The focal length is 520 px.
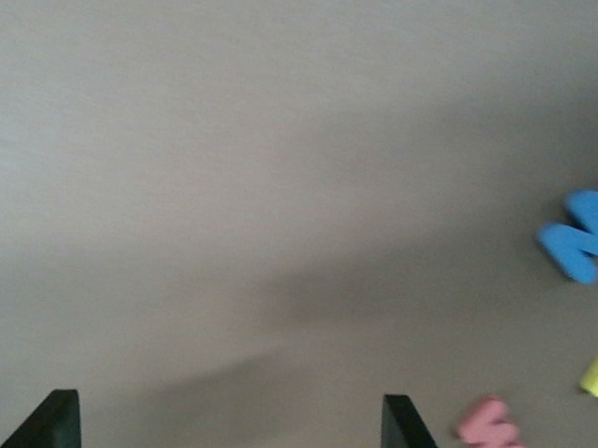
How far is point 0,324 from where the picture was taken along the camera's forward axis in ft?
0.732

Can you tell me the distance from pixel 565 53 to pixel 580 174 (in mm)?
54

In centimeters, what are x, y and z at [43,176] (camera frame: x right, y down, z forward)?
(-11.0, -2.0, 21.4)

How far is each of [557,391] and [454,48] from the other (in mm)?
174

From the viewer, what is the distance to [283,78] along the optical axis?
219mm

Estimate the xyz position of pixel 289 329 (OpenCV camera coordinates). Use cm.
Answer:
(-0.5, 4.9, 23.9)

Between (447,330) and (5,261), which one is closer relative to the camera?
(5,261)

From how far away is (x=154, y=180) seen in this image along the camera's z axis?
22.0 centimetres

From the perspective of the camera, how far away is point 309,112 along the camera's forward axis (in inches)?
8.76

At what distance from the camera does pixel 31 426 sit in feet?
0.400

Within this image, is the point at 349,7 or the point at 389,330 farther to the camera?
the point at 389,330

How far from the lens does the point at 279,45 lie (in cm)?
21.6

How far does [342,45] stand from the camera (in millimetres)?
219

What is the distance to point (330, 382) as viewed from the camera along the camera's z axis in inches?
9.70

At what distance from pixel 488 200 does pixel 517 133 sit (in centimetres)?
3.2

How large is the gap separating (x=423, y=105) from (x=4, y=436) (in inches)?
9.70

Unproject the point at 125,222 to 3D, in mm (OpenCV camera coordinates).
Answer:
(-77, -1, 221)

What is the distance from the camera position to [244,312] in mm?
235

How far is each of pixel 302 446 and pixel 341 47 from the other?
0.613 feet

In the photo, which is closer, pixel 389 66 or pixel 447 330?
pixel 389 66

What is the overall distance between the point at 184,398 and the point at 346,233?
10.9 cm
